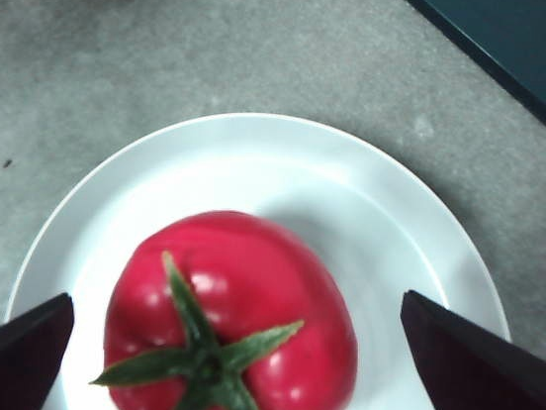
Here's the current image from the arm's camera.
### what's the side-to-side gap from the fingers to the white plate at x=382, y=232
(Unit: centimeters)
5.5 cm right

### Measured only along the gripper's pointing direction, how far away from the fingertips is the white plate in centimeters?
about 5.2 cm

